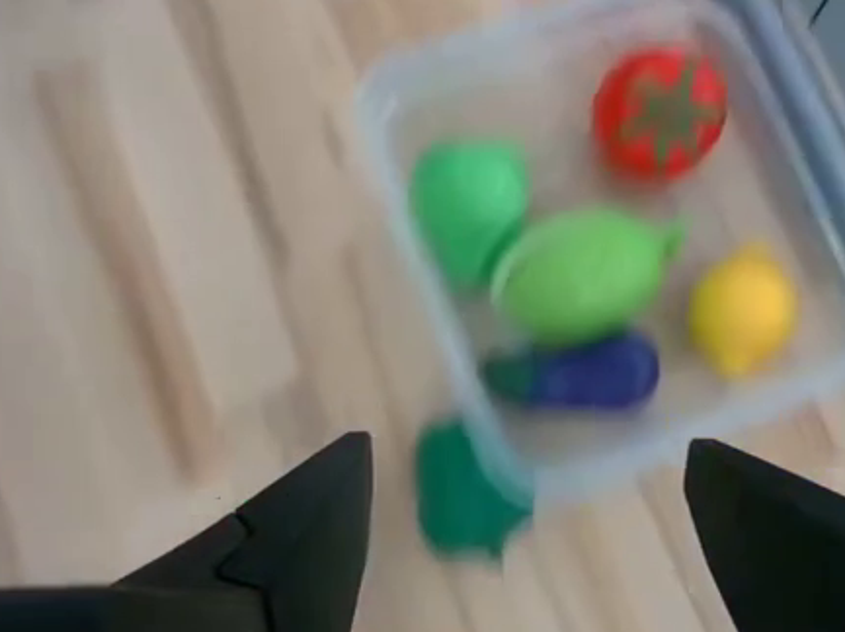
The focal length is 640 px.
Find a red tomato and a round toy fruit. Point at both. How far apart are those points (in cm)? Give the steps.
Red tomato: at (658, 106), depth: about 25.4 cm
Round toy fruit: at (580, 272), depth: about 24.6 cm
Offset in the image plane: about 7.6 cm
Depth offset = 25.4 - 24.6 = 0.8 cm
Total distance = sqrt(offset in the image plane^2 + depth offset^2) = sqrt(7.6^2 + 0.8^2) = 7.6 cm
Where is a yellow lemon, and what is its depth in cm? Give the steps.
Position in the image: (746, 301)
Edges: (698, 348), (786, 275)
Size in pixels = sqrt((786 - 698)^2 + (348 - 275)^2) = 114 px
Physical size: about 4.6 cm
Depth = focal length * physical size / size in pixels = 640 * 4.6 / 114 = 25.8 cm
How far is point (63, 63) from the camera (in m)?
0.290
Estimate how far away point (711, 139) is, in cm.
26.1
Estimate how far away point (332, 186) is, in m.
0.291
